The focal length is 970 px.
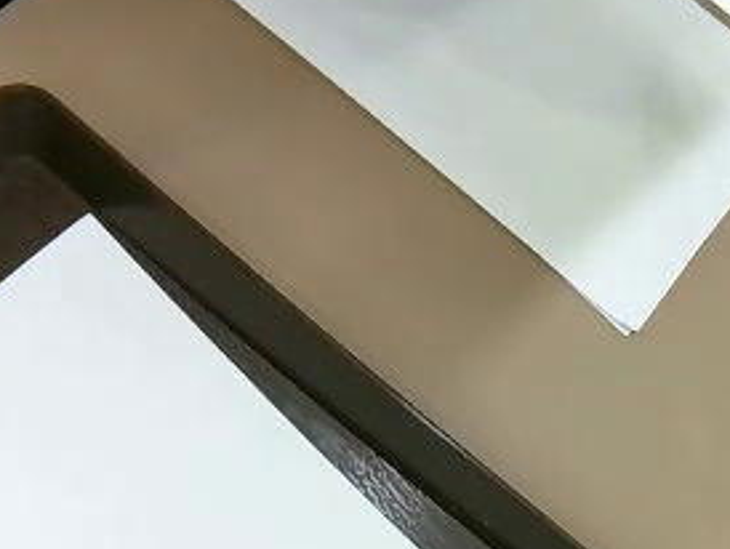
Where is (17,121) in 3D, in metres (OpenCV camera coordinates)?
(-0.159, -0.071, 0.418)

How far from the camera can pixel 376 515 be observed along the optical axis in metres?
0.397

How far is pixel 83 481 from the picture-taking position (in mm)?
380

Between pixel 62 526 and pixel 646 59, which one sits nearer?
pixel 62 526

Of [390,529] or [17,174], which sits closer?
[390,529]

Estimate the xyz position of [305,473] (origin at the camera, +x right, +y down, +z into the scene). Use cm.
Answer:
(-2.6, 8.3, 39.9)

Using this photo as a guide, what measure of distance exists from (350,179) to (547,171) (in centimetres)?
10.2

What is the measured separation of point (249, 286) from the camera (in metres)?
0.406

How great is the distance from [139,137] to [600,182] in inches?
9.17

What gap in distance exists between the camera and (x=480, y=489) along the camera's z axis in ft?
1.294

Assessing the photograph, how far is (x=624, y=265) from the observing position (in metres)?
0.472

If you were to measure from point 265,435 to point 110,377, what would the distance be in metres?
0.071

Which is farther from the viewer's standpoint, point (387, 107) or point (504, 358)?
point (387, 107)

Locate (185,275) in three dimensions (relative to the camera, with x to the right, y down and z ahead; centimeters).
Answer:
(-7.9, 0.0, 41.7)

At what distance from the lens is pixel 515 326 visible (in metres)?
0.448

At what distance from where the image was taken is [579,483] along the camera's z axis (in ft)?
1.394

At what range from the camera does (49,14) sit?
0.465 m

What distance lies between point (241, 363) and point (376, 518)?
8.8cm

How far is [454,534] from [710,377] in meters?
0.159

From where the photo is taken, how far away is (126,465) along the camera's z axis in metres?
0.387

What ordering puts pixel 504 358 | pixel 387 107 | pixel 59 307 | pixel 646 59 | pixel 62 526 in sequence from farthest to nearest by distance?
pixel 646 59
pixel 387 107
pixel 504 358
pixel 59 307
pixel 62 526

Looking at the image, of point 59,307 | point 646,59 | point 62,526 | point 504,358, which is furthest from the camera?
point 646,59

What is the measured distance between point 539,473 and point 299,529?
0.113 m
